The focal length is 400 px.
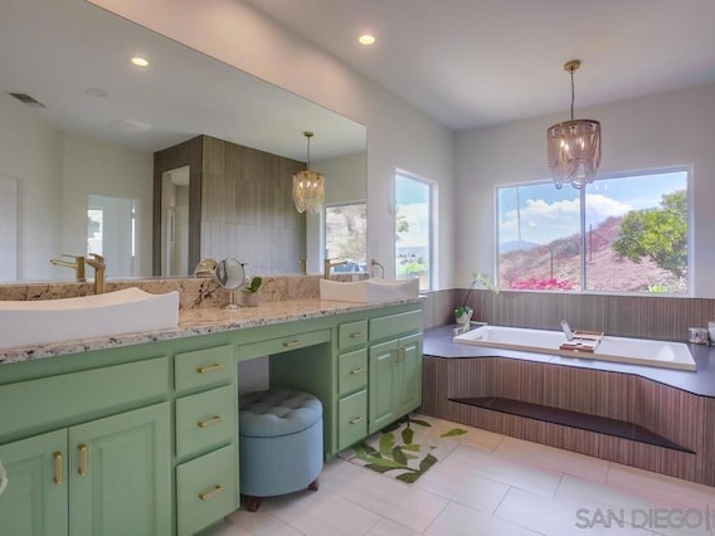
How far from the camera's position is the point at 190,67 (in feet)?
6.86

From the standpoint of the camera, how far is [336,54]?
2877mm

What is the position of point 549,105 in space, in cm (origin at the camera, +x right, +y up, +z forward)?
(182, 154, 377)

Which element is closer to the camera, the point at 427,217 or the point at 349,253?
the point at 349,253

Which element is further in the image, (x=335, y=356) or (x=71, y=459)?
(x=335, y=356)

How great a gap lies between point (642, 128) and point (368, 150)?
2524 millimetres

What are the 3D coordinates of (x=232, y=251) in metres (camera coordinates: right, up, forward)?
(-0.72, 0.10, 2.35)

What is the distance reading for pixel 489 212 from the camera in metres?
4.38

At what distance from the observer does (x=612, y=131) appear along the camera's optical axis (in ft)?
12.1

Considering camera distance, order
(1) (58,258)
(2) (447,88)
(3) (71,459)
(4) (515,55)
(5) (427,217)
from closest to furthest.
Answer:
(3) (71,459) → (1) (58,258) → (4) (515,55) → (2) (447,88) → (5) (427,217)

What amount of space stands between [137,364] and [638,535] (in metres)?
2.13

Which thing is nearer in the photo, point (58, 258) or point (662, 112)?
point (58, 258)

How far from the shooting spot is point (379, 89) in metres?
3.34

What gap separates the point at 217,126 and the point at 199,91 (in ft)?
0.64

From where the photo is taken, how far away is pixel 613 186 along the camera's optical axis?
3768 mm

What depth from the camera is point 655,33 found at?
8.38 feet

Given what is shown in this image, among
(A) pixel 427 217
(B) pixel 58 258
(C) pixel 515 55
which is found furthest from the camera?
(A) pixel 427 217

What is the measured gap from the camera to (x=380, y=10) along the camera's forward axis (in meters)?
2.36

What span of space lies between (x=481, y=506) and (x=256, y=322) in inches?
53.6

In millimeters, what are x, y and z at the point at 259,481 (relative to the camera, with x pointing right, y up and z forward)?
(-440, -966, 1830)

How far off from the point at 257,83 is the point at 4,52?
1.15 metres

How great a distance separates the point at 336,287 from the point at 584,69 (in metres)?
2.55

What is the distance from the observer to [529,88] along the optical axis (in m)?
3.42
